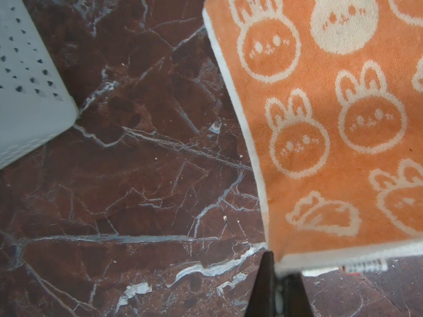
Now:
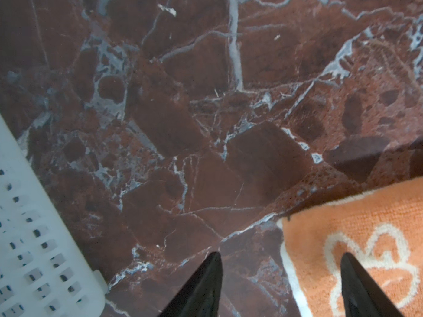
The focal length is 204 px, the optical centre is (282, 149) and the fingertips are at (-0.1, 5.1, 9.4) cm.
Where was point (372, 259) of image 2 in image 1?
[260, 8]
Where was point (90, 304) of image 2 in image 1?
[64, 104]
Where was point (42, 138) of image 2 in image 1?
out of view
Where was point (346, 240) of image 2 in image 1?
out of view
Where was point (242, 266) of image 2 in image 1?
[188, 69]
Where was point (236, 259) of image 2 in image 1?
[183, 64]
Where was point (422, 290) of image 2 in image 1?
[303, 50]
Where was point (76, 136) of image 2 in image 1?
out of view
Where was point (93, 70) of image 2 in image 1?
out of view
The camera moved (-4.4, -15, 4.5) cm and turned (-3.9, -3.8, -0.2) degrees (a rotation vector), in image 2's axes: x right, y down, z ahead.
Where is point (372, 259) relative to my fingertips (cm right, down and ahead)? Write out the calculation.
Same point in image 1: (260, 8)
Lens distortion: small, but non-square pixels can throw off triangulation
Depth by eye ≈ 9.3 cm
Right of the camera ≈ 4.2 cm
Down from the camera ≈ 4.7 cm
From the fingertips = (right, down, depth) − fingertips = (4.2, 4.7, 9.3) − (-0.1, 5.1, 9.4) = (4.3, -0.4, -0.1) cm
Between the fingers? maybe
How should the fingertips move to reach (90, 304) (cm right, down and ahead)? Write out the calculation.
Same point in image 1: (64, 104)
Lens distortion: small
Corrected for the turn = (64, 104) rotated by (3.9, 3.8, 0.2) degrees = (88, 92)
Disparity in y = 92 − 304 = -212 px
Pixels from centre = 92 − 149 = -57 px
Depth = (focal length × move down − pixels from centre × move ahead) / disparity = (204 × (-15) − (-57) × 4.5) / (-212) = (-3060 − (-256.5)) / (-212) = -2803.5 / (-212) = 13.2 cm
Right of the camera ≈ -12.5 cm
Down from the camera ≈ 9.4 cm
From the fingertips = (right, down, depth) − fingertips = (-12.5, 9.4, 13.2) − (-0.1, 5.1, 9.4) = (-12.4, 4.3, 3.8) cm
Between the fingers? no
